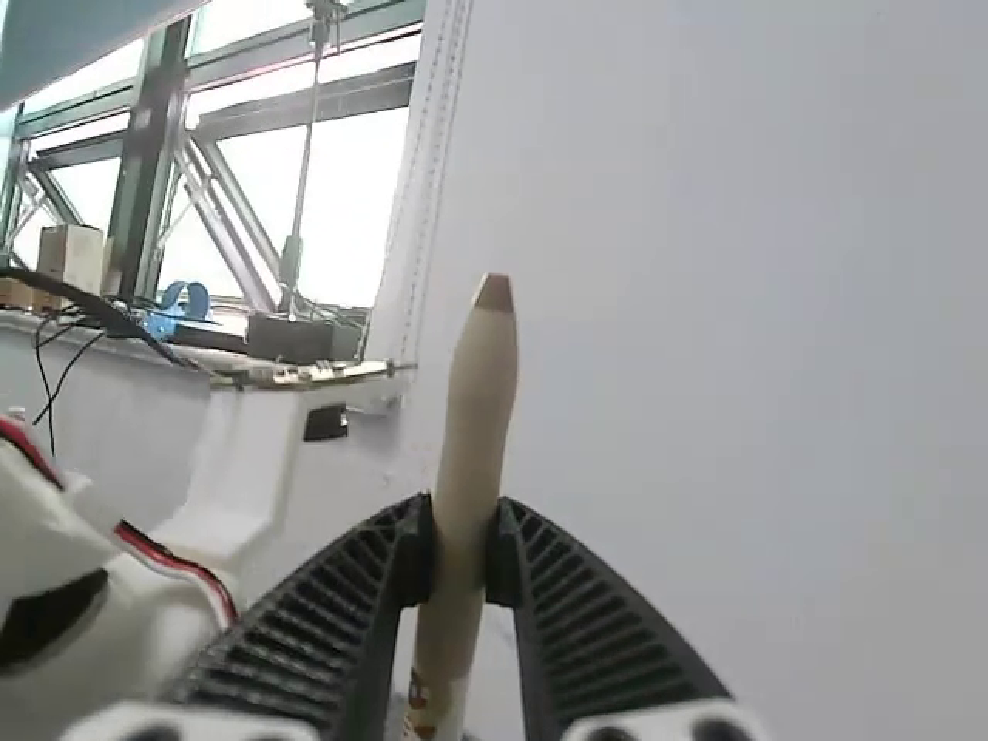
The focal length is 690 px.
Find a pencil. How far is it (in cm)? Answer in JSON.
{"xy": [476, 386], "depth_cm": 11.8}
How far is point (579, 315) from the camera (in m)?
0.645
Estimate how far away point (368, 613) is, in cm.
9.6
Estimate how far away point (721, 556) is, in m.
0.545
